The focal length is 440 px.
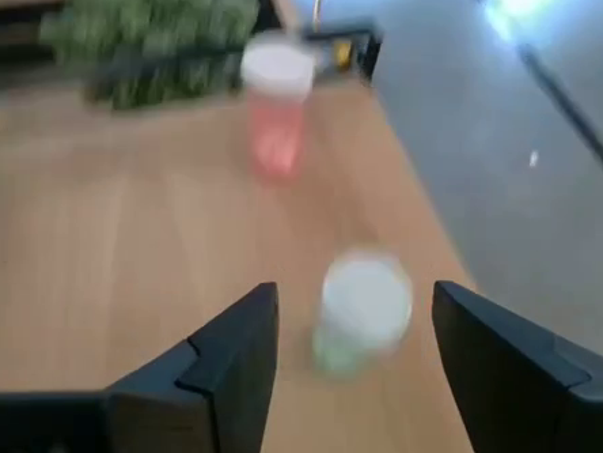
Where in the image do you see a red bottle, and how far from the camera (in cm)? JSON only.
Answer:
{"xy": [277, 108], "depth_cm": 17.8}

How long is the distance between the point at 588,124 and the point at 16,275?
196.1cm

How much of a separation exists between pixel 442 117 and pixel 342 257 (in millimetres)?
1559

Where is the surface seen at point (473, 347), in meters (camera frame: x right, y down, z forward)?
(0.033, 0.023, 0.083)

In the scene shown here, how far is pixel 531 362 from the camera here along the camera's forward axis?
6.5cm

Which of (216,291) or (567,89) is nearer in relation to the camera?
(216,291)

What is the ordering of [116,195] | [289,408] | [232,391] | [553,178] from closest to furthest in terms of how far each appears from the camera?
[232,391] < [289,408] < [116,195] < [553,178]

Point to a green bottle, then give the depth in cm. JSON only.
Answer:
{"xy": [356, 312], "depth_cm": 12.0}

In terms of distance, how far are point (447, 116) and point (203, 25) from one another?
1.483m

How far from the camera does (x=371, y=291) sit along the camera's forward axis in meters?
0.123

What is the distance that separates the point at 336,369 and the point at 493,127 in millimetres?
1659

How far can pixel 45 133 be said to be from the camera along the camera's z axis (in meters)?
0.213

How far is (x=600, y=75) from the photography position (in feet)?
5.869

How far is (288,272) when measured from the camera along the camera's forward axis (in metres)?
0.190

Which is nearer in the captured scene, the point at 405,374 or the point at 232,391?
the point at 232,391

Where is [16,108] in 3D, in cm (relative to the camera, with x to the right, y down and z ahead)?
(-13.8, -5.7, 21.7)

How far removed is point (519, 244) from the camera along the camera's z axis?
1.376 metres

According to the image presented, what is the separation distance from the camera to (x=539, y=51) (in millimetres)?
1832

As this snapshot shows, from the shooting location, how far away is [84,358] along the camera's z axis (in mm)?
168
